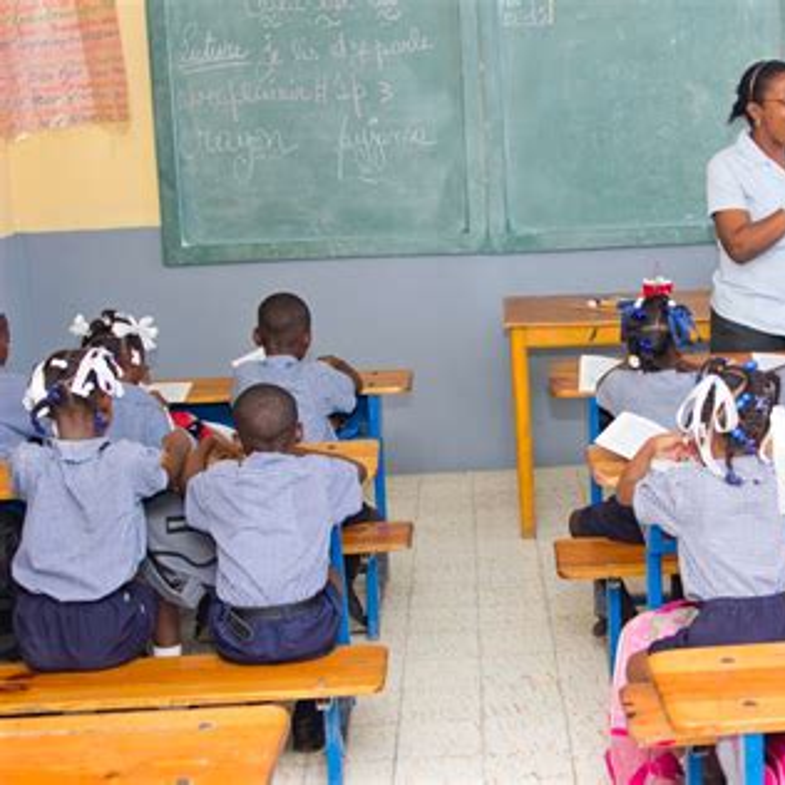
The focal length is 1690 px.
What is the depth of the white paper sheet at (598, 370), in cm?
537.1
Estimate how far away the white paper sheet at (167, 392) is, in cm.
554.3
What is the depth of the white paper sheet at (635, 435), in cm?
428.5
